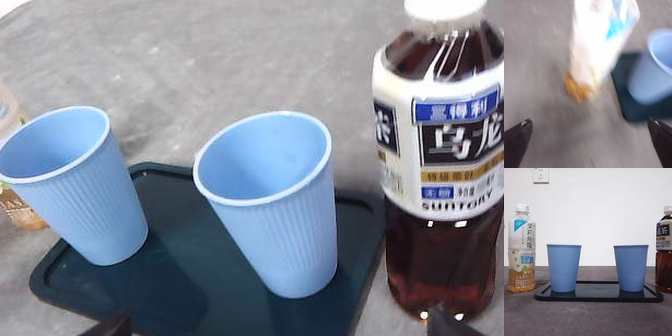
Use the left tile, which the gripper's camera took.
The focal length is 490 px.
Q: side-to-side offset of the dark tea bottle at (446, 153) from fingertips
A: 7.1 centimeters right, roughly.
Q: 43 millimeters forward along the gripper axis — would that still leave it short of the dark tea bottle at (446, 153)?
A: yep
